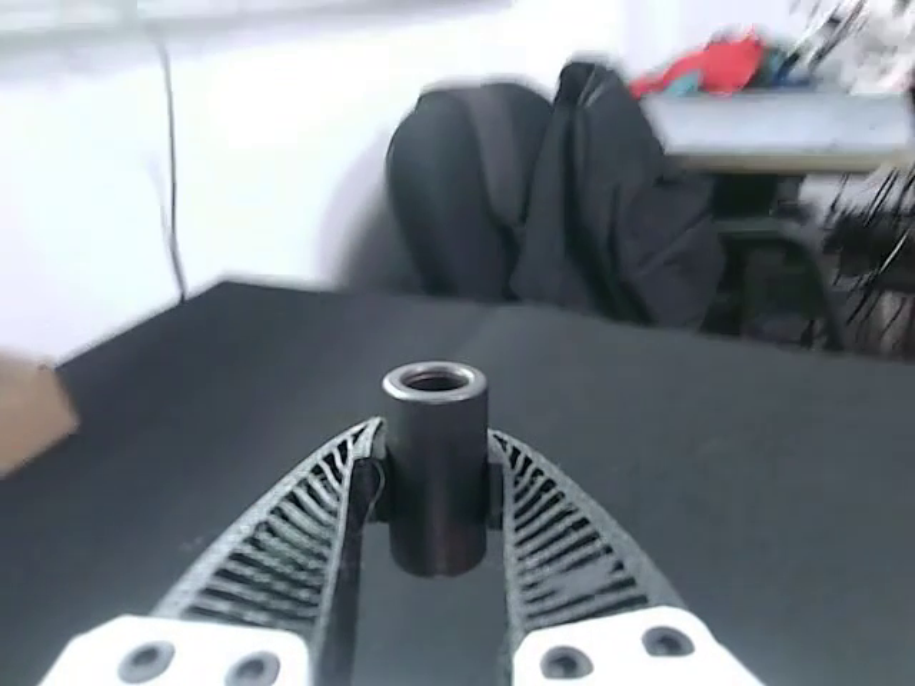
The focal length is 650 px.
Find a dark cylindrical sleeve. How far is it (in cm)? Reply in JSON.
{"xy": [433, 478], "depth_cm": 12.0}
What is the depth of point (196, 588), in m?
0.088
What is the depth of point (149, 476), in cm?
37.4
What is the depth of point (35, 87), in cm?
47.1
